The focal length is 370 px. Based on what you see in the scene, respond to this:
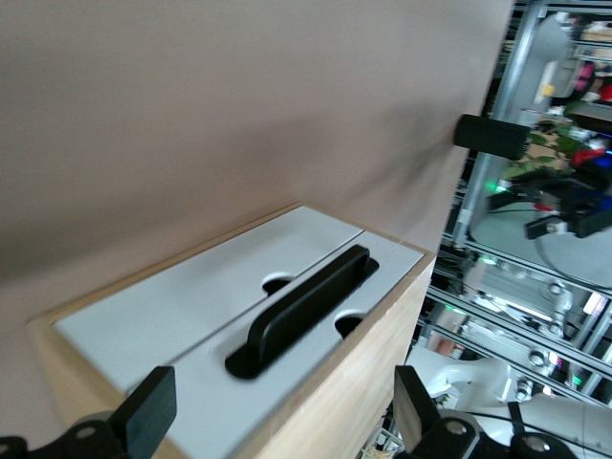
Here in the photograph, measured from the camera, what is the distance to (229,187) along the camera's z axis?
1.372ft

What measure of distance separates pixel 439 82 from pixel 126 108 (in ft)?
2.55

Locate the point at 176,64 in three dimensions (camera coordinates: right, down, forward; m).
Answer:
(-0.112, -0.143, 0.312)

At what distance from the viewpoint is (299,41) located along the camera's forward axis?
0.42 meters

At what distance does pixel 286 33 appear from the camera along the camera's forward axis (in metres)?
0.40

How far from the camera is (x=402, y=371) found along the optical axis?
141 mm

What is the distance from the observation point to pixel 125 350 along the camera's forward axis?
28.2cm

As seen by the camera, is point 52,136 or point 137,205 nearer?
point 52,136

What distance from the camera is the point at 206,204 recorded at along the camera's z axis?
0.40 m

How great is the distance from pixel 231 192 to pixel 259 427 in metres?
0.26

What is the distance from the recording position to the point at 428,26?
2.299 ft

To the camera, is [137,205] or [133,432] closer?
[133,432]

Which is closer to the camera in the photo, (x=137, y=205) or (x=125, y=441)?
(x=125, y=441)

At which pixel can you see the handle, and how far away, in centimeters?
[301,311], 29.8 centimeters

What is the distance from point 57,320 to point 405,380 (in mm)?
293

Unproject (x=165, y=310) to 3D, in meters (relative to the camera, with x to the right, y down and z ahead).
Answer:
(-0.126, 0.067, 0.325)

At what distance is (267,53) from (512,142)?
2.874 feet

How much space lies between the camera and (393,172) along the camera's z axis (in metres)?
0.83
